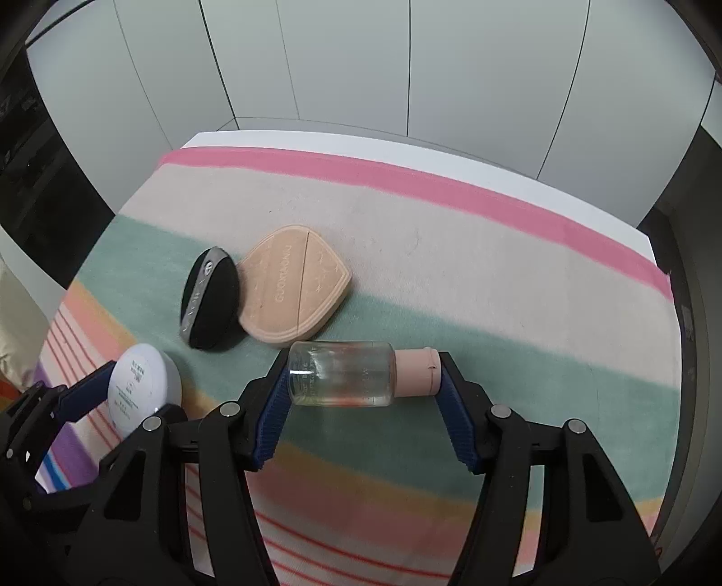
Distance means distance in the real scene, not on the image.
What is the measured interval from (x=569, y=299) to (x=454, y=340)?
0.083m

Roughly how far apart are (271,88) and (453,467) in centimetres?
125.9

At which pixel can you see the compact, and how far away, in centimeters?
(136, 388), 9.5 centimeters

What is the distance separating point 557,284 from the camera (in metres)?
0.140

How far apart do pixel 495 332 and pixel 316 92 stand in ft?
3.462

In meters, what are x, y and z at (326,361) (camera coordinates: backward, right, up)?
(-0.103, -0.013, -0.030)

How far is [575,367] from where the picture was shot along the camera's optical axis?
114 mm

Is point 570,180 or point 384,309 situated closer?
point 384,309

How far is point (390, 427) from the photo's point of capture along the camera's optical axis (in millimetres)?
111

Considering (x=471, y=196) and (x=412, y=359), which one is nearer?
(x=412, y=359)

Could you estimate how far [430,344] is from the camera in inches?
5.09

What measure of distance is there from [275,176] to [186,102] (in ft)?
3.801

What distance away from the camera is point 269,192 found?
0.193m

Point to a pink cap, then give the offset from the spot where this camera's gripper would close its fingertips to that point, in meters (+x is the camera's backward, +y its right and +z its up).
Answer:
(418, 373), offset (0.028, 0.020, 0.003)

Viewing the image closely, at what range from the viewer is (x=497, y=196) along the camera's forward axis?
17.7 cm

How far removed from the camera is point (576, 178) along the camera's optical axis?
63.8 centimetres

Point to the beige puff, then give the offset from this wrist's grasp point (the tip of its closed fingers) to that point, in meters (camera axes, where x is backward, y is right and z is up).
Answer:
(293,284), offset (-0.001, -0.034, 0.036)

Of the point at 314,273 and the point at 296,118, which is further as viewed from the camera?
the point at 296,118

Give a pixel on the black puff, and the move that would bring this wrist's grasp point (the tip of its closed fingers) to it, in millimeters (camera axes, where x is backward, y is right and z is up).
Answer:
(210, 302), offset (12, -73, 28)

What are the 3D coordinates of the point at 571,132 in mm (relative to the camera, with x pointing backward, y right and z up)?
(-536, 603, 437)

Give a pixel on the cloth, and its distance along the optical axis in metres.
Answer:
(497, 271), 0.147 metres

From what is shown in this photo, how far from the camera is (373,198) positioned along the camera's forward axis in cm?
18.1
